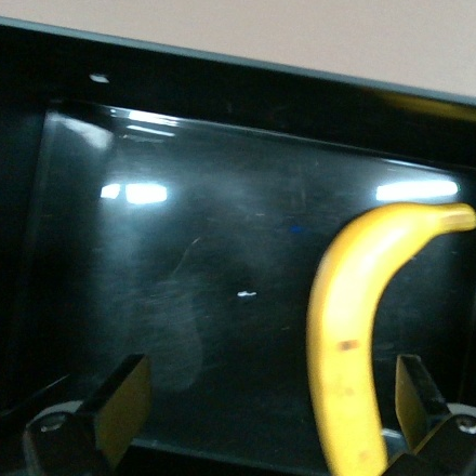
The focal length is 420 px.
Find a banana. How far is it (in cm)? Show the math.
Position in the image: (352, 335)
Edge pixels: (322, 447), (413, 203)
Apparent span = sqrt((413 - 322)^2 + (447 - 203)^2) = 260 px
Physical span: about 15.2 cm
Depth = focal length * physical span / apparent span = 420 * 15.2 / 260 = 24.6 cm
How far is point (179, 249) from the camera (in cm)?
27.7
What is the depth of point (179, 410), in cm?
27.6
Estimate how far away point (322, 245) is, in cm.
27.6
